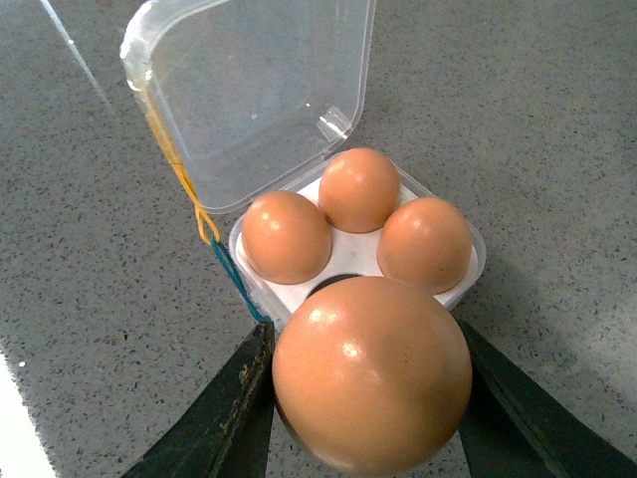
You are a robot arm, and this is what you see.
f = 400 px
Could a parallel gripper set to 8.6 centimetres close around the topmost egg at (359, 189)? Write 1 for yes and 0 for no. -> 1
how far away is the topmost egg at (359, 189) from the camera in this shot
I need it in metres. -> 0.185 metres
